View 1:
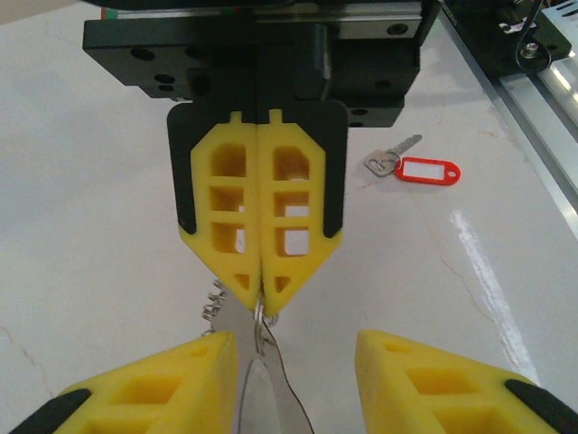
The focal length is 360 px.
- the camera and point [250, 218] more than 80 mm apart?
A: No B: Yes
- B
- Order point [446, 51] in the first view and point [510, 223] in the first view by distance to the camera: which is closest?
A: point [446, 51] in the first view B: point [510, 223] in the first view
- B
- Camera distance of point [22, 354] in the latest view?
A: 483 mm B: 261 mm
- B
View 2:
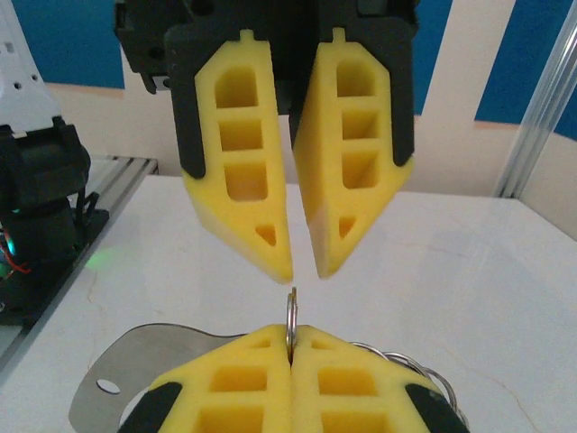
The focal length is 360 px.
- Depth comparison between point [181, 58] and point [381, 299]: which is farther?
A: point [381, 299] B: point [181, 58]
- A
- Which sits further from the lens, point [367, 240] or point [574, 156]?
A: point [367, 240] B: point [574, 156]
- B
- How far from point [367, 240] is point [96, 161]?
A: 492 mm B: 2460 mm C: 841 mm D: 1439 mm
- A
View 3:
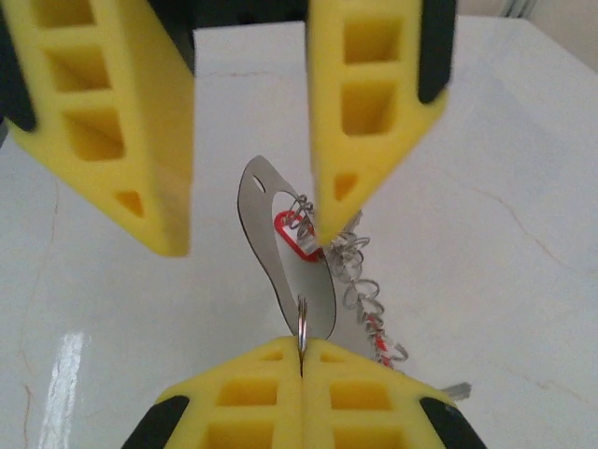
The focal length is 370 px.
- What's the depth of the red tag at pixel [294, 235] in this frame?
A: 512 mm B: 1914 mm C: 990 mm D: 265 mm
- D
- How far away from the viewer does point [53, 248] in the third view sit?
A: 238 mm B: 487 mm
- A
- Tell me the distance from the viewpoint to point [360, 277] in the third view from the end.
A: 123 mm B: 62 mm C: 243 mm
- C
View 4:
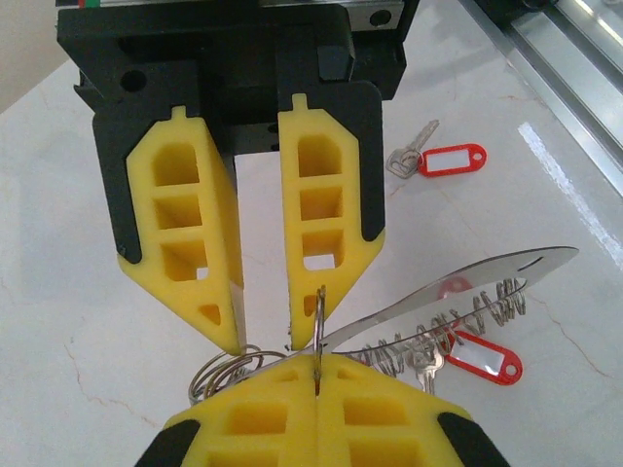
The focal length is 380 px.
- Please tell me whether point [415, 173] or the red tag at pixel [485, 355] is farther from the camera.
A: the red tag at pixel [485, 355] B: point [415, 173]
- B
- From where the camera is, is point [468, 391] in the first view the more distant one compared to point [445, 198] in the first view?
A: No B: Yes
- A
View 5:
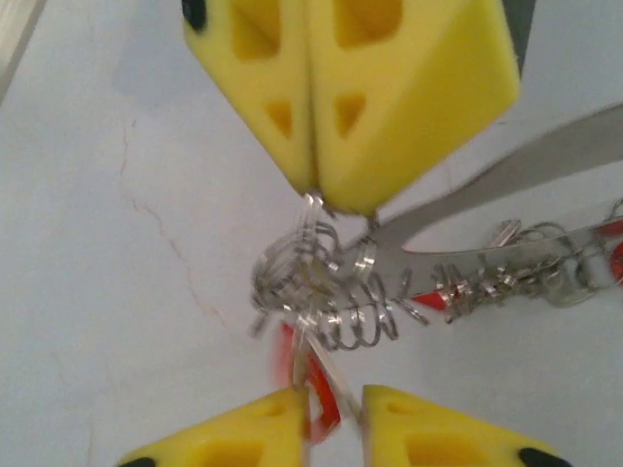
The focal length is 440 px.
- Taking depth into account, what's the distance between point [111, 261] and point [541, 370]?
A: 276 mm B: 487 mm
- A
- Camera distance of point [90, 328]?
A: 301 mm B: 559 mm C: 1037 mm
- A
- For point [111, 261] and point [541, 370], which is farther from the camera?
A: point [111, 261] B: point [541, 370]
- A
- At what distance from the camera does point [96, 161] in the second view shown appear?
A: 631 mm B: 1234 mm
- A
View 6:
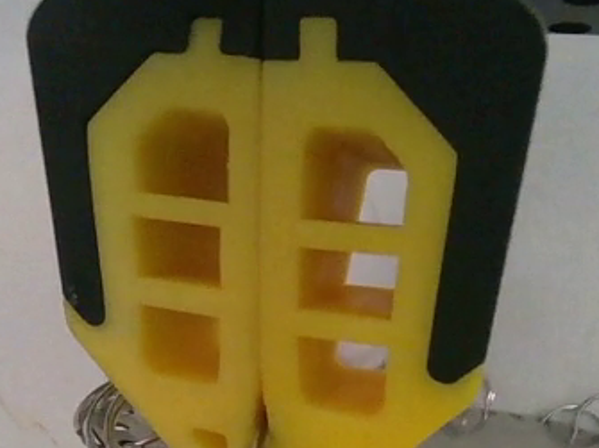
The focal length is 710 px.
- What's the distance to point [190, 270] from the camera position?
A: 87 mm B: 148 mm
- A
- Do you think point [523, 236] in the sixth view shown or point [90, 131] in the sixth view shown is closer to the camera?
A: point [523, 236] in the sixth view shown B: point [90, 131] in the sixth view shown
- B
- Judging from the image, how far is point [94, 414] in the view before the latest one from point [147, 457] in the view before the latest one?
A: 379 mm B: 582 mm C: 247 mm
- C
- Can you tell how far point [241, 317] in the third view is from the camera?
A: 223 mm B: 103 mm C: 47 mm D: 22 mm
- A
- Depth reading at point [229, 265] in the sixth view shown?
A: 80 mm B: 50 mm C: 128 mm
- A
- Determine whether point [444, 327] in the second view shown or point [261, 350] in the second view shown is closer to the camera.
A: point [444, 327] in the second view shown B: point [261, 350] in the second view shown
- B
